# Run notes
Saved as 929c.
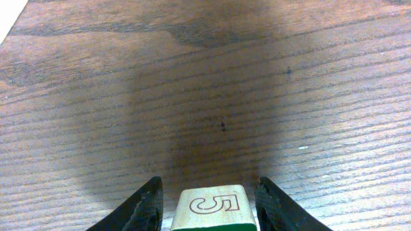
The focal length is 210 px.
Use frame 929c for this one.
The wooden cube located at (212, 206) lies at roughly 0.08 m from the camera.
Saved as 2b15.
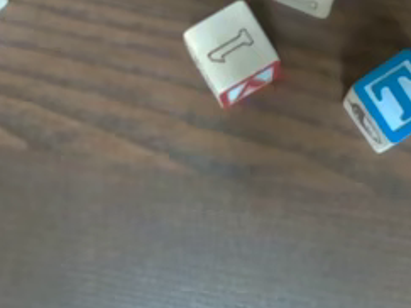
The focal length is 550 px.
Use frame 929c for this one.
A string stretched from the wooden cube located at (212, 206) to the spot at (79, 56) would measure 0.09 m.
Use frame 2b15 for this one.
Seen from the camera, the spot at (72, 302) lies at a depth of 0.25 m.
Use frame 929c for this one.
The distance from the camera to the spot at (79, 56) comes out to 0.09 m.
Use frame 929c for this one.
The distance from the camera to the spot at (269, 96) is 0.09 m.
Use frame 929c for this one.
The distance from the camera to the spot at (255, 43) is 0.09 m.
